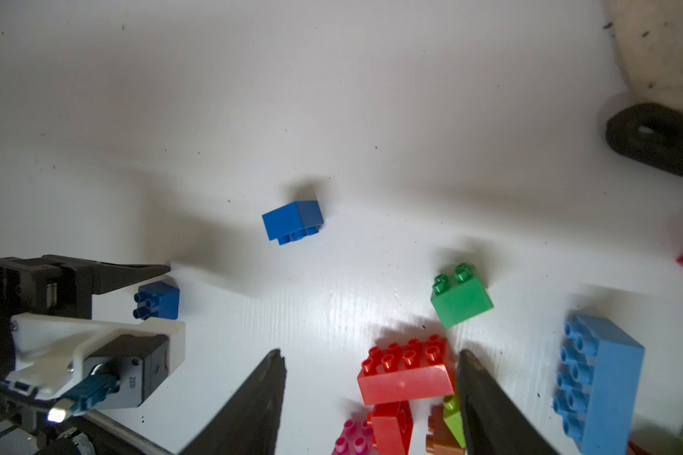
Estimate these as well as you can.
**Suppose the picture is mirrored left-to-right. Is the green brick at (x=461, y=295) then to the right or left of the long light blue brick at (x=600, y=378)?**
right

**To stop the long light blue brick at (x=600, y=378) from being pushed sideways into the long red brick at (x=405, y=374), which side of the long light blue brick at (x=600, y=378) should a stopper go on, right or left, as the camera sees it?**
left

